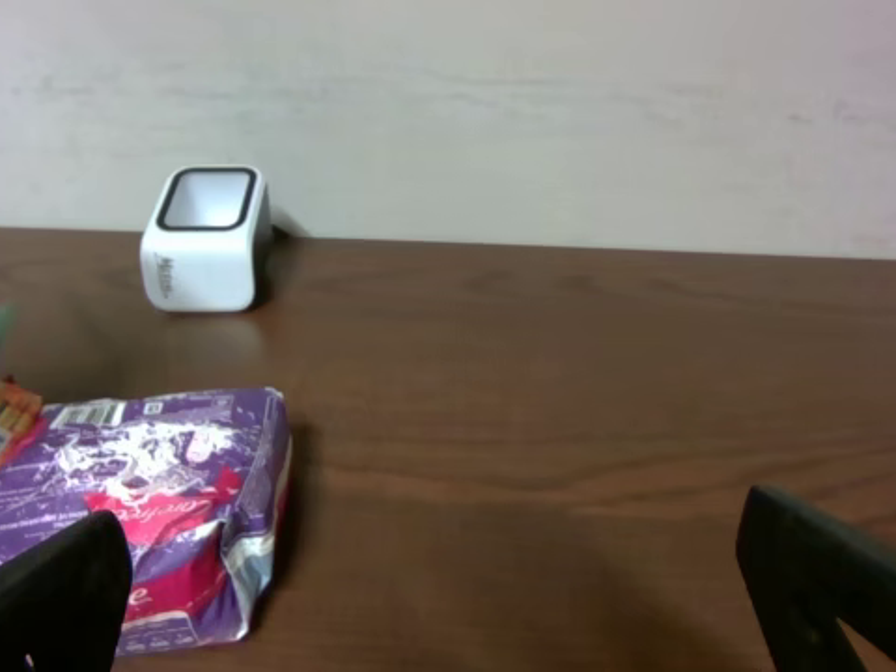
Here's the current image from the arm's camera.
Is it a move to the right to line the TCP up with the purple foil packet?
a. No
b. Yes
a.

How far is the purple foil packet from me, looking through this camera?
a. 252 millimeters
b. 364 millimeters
a.

